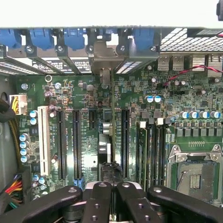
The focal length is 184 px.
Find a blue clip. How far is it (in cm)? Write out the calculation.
Position in the image: (42, 37)
Edge pixels: (31, 40), (53, 37)
Apparent size = √((53 - 31)² + (40 - 37)²) = 22 px
Real size ≈ 1.3 cm
Distance = focal length · real size / apparent size = 184 · 1.3 / 22 = 10.9 cm
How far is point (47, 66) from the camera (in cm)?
16.7
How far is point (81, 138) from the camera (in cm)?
23.5
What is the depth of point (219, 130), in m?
0.23
